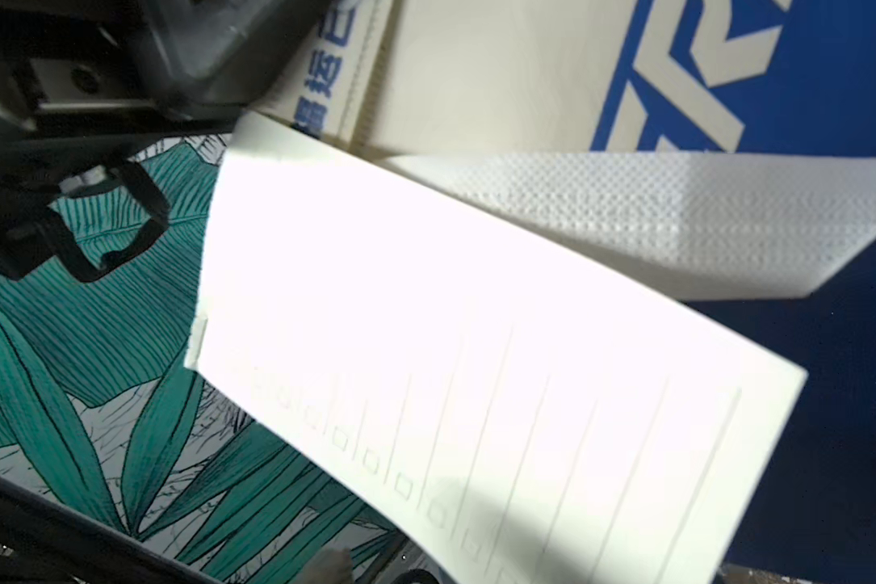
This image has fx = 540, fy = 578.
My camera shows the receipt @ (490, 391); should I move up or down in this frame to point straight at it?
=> Up.
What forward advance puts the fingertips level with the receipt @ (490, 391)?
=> Roughly 1.7 cm.
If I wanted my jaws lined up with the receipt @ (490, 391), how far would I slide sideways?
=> Left: 0.3 cm.
